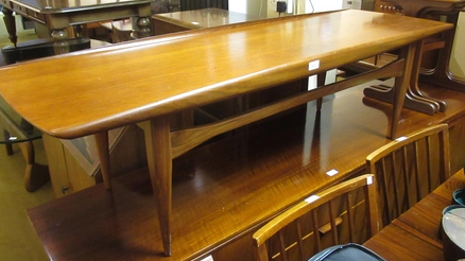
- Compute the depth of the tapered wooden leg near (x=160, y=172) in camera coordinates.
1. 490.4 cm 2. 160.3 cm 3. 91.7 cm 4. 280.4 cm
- 2. 160.3 cm
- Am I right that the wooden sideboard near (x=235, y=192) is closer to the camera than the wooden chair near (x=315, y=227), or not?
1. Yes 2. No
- 2. No
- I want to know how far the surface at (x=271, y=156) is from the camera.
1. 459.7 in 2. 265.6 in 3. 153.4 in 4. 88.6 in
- 4. 88.6 in
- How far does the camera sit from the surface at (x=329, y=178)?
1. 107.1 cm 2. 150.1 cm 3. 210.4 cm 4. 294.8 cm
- 3. 210.4 cm
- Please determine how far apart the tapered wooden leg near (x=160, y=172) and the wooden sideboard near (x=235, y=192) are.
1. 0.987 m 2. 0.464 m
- 2. 0.464 m
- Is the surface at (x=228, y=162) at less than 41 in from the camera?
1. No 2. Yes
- 1. No
